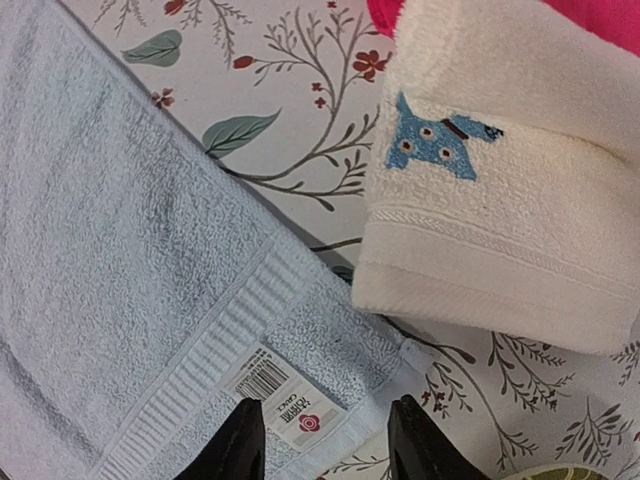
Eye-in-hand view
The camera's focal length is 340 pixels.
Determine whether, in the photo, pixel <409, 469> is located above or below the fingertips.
In the photo, pixel <409, 469> is below the fingertips.
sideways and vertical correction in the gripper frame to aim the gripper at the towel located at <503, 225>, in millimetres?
Aligning the claw with the towel located at <503, 225> in the end effector's frame takes 58 mm right and 48 mm up.
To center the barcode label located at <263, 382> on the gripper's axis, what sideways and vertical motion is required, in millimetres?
The sideways and vertical offset from the gripper's axis to the barcode label located at <263, 382> is 25 mm left and 23 mm down.
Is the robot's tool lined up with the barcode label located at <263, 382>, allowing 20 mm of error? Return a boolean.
false
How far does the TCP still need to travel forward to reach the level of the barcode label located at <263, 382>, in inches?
About 1.2 in.
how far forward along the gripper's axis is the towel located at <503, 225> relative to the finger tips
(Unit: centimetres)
3.0 cm in the pointing direction.
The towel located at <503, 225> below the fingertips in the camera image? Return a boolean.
False.
